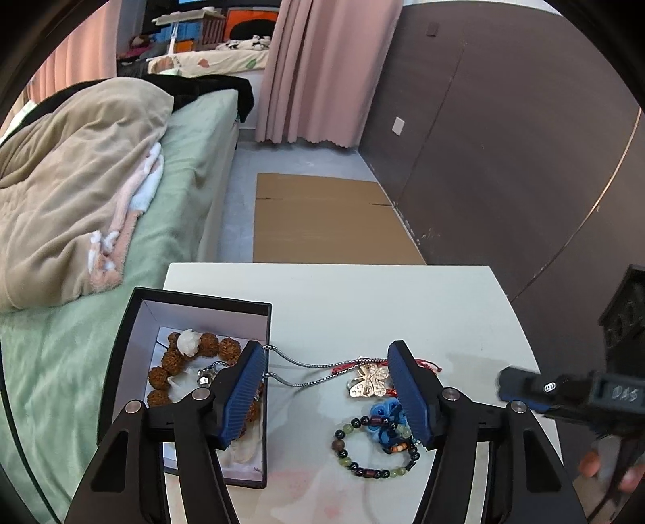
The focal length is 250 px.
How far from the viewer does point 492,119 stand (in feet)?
1.793

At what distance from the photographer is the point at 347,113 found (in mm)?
1269

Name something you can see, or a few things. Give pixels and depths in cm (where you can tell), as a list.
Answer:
- white table [363,306]: 24.6 cm
- brown bead bracelet [165,363]
- silver chain [298,365]
- beige blanket [73,194]
- bed [190,169]: 37.2 cm
- black jewelry box [129,323]: 13.0 cm

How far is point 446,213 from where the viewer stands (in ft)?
2.793

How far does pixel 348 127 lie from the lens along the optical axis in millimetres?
1348

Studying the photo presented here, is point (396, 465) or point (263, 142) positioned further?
point (263, 142)

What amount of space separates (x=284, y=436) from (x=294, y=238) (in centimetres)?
82.0

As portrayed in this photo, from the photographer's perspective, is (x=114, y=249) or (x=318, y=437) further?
(x=114, y=249)

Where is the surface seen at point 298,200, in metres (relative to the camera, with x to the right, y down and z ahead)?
(-0.116, -0.360, 1.080)

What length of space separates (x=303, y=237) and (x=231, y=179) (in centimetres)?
53.6

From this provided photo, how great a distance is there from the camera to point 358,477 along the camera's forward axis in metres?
0.145

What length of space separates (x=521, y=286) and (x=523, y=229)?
0.535 ft

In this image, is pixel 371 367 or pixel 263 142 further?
pixel 263 142

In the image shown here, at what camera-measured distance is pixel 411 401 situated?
7.9cm

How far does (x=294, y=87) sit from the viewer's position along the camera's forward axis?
108.6 centimetres

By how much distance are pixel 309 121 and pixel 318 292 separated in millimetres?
1448

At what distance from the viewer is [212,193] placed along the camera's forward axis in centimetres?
54.4

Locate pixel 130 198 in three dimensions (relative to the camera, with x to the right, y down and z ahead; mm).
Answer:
(-269, -113, 252)
